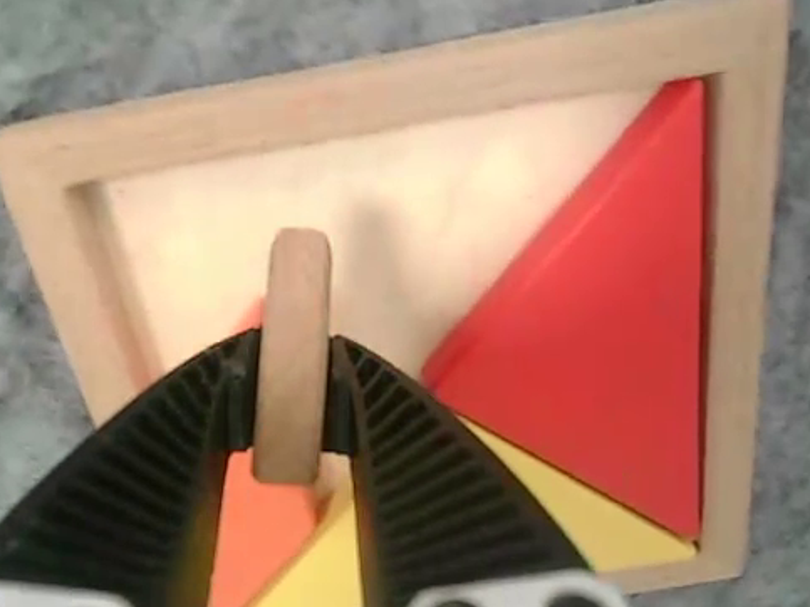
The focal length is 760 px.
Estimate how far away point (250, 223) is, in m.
0.13
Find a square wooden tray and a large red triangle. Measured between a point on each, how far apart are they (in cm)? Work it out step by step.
Square wooden tray: at (378, 84), depth ~ 11.9 cm
Large red triangle: at (596, 319), depth ~ 13.5 cm
Difference in the image plane ~ 5.5 cm
Depth difference = 13.5 - 11.9 = 1.6 cm
Distance = sqrt(difference in the image plane**2 + depth difference**2) = sqrt(5.5**2 + 1.6**2) = 5.7 cm
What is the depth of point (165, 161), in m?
0.12
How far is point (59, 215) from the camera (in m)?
0.12
